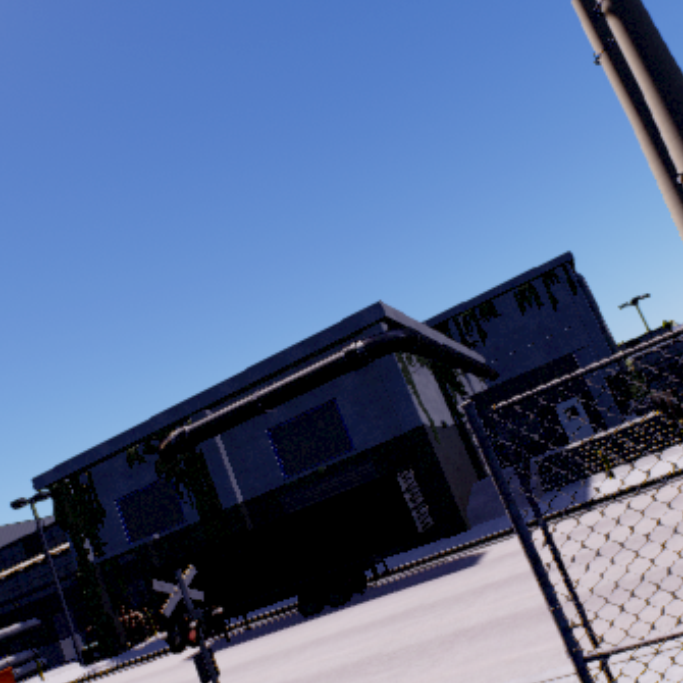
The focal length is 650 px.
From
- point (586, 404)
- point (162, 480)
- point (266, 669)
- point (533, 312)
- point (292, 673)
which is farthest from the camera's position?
point (533, 312)

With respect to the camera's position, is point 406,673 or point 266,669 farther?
point 266,669

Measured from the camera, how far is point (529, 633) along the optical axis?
1062 centimetres

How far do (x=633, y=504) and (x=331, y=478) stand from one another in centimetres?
1455

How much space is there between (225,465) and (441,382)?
549 inches

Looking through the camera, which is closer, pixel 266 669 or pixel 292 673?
pixel 292 673

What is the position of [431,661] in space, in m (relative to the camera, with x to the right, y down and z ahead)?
(1.58, 5.71, 11.08)

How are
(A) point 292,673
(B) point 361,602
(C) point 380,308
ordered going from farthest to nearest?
(C) point 380,308 → (B) point 361,602 → (A) point 292,673

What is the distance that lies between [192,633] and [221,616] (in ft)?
2.52

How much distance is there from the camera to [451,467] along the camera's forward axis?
3221 cm

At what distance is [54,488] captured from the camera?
35.3 m

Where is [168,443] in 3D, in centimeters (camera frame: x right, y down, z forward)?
(-859, 518, 3161)

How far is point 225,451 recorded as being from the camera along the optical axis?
106ft

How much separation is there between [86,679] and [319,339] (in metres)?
19.0

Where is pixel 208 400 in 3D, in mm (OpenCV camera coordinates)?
(-6544, 3064, 31712)

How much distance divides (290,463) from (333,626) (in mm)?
13351

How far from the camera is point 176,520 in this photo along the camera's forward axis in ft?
109

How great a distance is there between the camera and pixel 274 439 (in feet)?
104

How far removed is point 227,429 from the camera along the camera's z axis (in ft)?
101

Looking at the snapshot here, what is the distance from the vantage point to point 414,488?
23.3m

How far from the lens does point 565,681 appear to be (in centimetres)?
729

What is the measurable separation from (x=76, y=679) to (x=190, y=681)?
1411cm

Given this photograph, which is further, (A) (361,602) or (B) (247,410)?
(B) (247,410)
